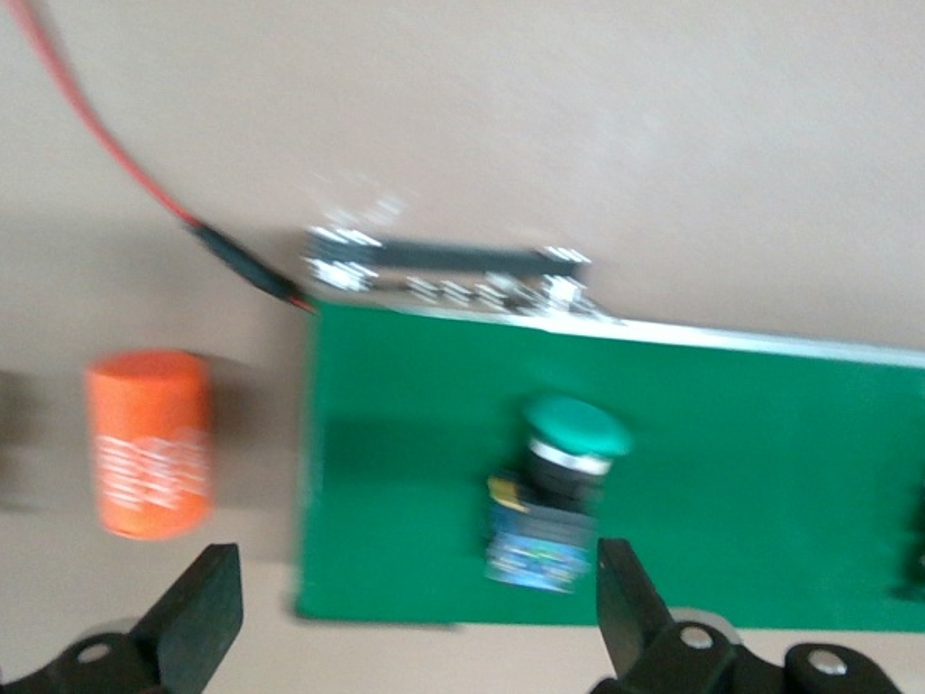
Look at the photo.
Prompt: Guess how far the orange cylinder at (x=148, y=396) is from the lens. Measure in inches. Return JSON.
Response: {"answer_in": 10.6}

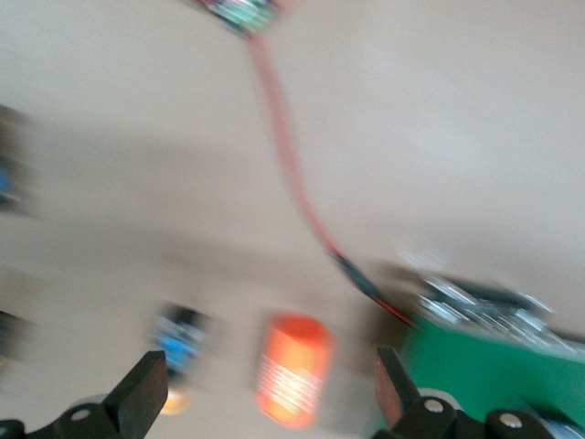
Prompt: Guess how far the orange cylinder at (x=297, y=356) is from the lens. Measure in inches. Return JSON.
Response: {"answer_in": 11.3}

